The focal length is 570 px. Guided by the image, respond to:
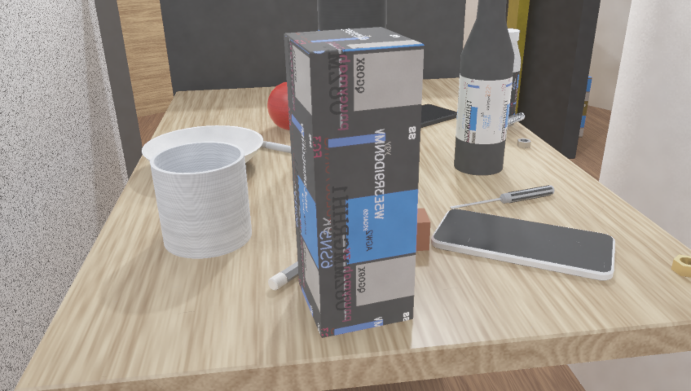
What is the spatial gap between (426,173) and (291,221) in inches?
7.80

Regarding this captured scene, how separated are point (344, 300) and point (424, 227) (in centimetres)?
14.0

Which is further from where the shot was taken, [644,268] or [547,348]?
[644,268]

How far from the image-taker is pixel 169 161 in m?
0.55

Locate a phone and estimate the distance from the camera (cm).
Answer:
(527, 243), 52.0 cm

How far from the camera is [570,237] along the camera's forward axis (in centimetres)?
53.0

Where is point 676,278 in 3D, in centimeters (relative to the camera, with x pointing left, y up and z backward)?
(-27.7, -7.0, -47.9)

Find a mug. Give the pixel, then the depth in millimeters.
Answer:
(202, 199), 499 millimeters

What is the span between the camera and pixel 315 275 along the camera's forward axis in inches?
15.93

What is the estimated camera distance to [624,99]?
1.18 m

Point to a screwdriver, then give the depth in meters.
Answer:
[516,195], 0.613 meters

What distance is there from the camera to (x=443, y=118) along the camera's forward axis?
879 millimetres

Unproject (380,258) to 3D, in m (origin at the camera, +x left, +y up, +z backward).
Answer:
(-0.024, -0.044, -0.403)

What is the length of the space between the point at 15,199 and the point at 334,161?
0.48m

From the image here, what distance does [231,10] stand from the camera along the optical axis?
41.57 inches

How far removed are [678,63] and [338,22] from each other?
68.1 centimetres

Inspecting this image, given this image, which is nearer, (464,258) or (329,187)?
(329,187)

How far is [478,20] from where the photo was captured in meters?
0.64

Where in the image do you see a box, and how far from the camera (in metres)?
(355,173), 0.371 metres

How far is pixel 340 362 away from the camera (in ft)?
1.31

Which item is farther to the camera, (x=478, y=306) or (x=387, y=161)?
(x=478, y=306)
